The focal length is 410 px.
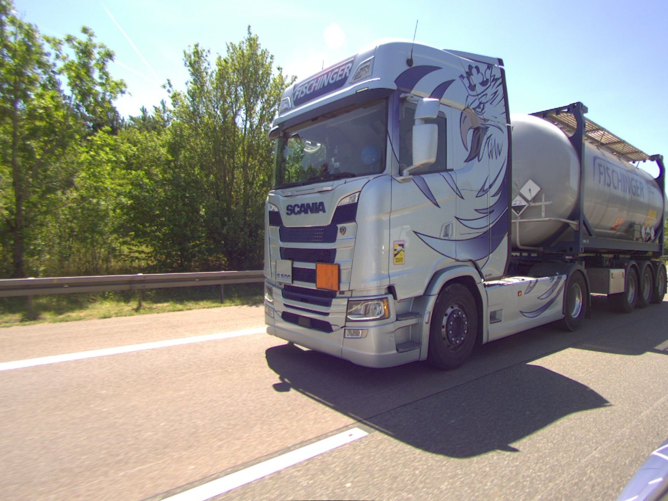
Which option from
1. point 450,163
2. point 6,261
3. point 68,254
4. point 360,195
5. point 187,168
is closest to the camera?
point 450,163

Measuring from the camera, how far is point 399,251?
4.51 meters

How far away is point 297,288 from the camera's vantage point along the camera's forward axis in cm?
614

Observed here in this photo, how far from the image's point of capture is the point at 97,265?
12.4 meters

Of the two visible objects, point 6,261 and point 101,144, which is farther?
point 101,144

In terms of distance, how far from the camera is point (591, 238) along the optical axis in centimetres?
785

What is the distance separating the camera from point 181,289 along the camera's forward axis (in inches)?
496

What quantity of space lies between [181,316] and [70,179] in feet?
25.7

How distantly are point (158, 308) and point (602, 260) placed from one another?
9750mm

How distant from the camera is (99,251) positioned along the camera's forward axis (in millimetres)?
13365

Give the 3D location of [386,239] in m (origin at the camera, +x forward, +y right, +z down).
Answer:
(4.57, 0.58, -0.12)

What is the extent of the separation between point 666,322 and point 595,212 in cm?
240

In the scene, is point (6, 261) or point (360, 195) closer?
point (360, 195)

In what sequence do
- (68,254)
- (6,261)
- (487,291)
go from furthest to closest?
(68,254)
(6,261)
(487,291)

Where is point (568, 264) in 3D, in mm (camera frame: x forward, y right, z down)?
(7545, 4254, 237)

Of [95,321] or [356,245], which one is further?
[95,321]

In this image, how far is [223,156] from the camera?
1382 centimetres

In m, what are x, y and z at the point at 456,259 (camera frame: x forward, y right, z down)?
(4.97, 1.47, 0.10)

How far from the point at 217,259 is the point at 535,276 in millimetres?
10778

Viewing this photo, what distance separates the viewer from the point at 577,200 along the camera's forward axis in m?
7.38

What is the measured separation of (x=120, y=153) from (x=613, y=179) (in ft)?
42.3

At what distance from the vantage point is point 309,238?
573 centimetres

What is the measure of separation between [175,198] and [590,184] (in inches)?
474
